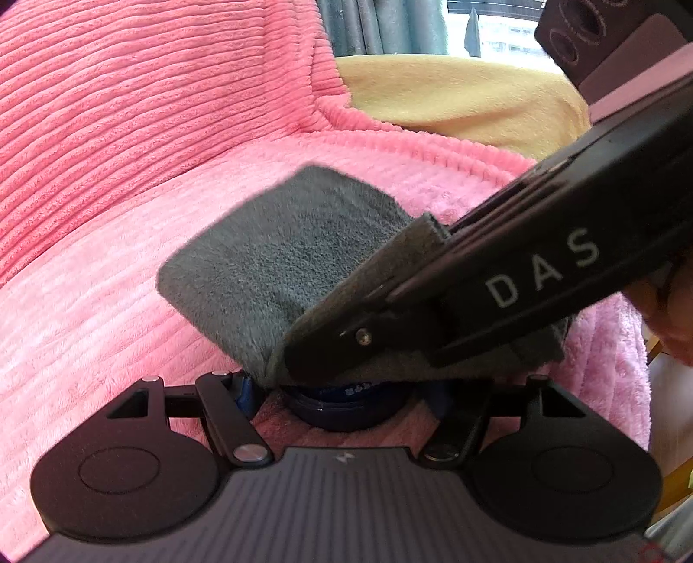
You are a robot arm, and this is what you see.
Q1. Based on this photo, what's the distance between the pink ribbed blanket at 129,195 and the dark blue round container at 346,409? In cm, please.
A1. approx 36.5 cm

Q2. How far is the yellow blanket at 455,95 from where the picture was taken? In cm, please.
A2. I'd say 42.4 cm.

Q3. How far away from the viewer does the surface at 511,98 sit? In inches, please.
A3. About 14.9 in from the camera.

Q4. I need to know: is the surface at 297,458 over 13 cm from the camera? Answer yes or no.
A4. No.

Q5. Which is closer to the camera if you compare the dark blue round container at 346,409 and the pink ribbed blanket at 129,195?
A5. The dark blue round container is nearer the lens.

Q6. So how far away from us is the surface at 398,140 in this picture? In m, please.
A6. 0.416 m.

